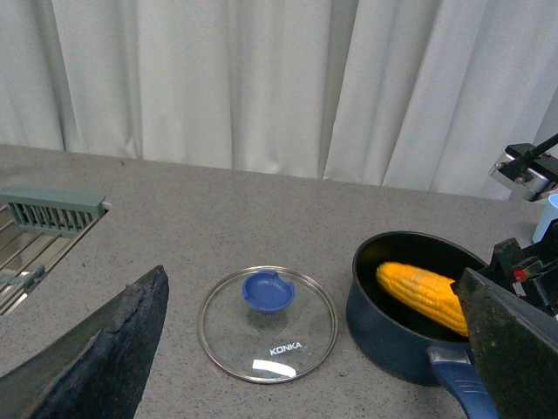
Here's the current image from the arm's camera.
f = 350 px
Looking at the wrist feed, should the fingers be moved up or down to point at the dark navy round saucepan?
down
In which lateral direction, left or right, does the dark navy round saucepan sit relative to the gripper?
right
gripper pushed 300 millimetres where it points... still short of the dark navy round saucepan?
no
